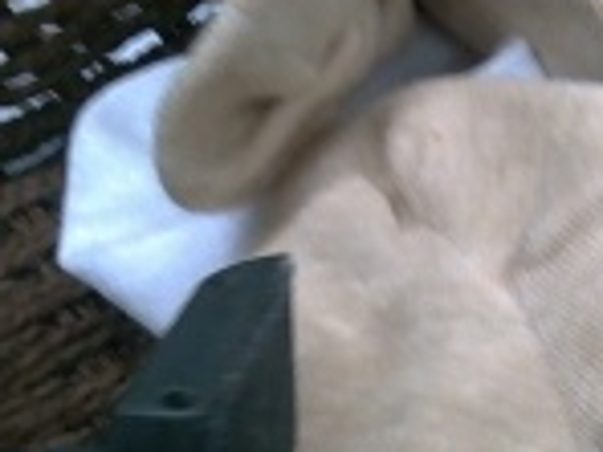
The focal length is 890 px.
<question>Does the beige sock at pixel column 503, row 397 sit beyond the 4 centimeters mark from the camera?
[A] Yes
[B] No</question>
<answer>[A] Yes</answer>
<question>What distance is the spot at column 79, row 335 from the camera at?
[A] 141.5 centimeters
[B] 16.5 centimeters
[C] 33.8 centimeters
[D] 69.2 centimeters</question>
<answer>[B] 16.5 centimeters</answer>
<question>What's the range from the camera to the spot at column 584, row 397?
[A] 9.8 centimeters
[B] 2.3 centimeters
[C] 3.7 centimeters
[D] 6.0 centimeters</question>
<answer>[A] 9.8 centimeters</answer>
<question>How far away from the viewer does the spot at column 181, row 388 sit?
[A] 17.2 centimeters
[B] 11.3 centimeters
[C] 7.4 centimeters
[D] 4.9 centimeters</question>
<answer>[C] 7.4 centimeters</answer>
<question>i need the depth for the spot at column 120, row 340
[A] 16.4 centimeters
[B] 27.5 centimeters</question>
<answer>[A] 16.4 centimeters</answer>
<question>Let me check the distance from the spot at column 181, row 388 to the beige sock at pixel column 503, row 397.
[A] 7.3 centimeters
[B] 4.4 centimeters
[C] 12.2 centimeters</question>
<answer>[B] 4.4 centimeters</answer>
<question>Tell me how far it is between the spot at column 120, row 340 and the spot at column 14, row 409.
[A] 2.1 centimeters
[B] 3.3 centimeters</question>
<answer>[A] 2.1 centimeters</answer>
